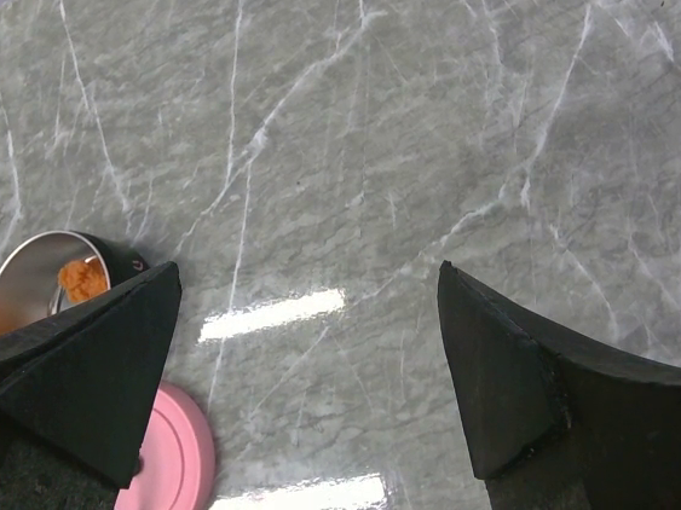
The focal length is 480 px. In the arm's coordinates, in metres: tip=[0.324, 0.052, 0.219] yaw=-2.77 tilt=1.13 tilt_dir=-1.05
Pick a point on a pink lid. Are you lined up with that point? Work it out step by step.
Pink lid: pixel (174, 480)
Where the gripper would land if it went straight down: (406, 306)
Error right in the picture ≈ -0.171 m
Error up in the picture ≈ -0.125 m
Picture right, in the arm's axes = (cos(yaw), sin(yaw)) = (cos(-2.77), sin(-2.77)) = (-0.932, -0.363)
Picture up, in the arm's axes = (-sin(yaw), cos(yaw)) = (0.363, -0.932)
Move = error right · picture right + error up · picture up = -0.171 · (-0.932, -0.363) + (-0.125) · (0.363, -0.932) = (0.114, 0.179) m
New position = tip + move = (0.324, 0.052) + (0.114, 0.179) = (0.438, 0.231) m
Distance to move = √(0.114² + 0.179²) = 0.212 m
Lined up (within 0.02 m)? 0.212 ≥ 0.02, so no
